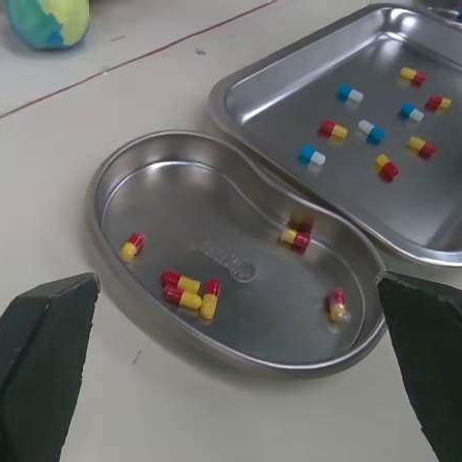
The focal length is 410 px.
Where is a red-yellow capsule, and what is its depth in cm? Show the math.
Location: (209, 300)
Edge pixels: (206, 319), (213, 279)
Size in pixels = sqrt((213 - 206)^2 + (319 - 279)^2) = 41 px
True size ≈ 2.2 cm
Distance from the camera = focal length * true size / size in pixels = 410 * 2.2 / 41 = 22.0 cm
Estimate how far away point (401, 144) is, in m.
0.320
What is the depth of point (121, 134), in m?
0.284
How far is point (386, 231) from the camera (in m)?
0.234
